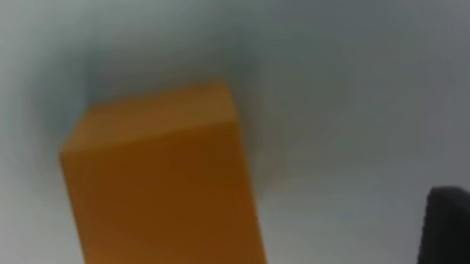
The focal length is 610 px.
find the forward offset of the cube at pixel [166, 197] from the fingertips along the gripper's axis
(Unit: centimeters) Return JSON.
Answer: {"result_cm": 0.8}
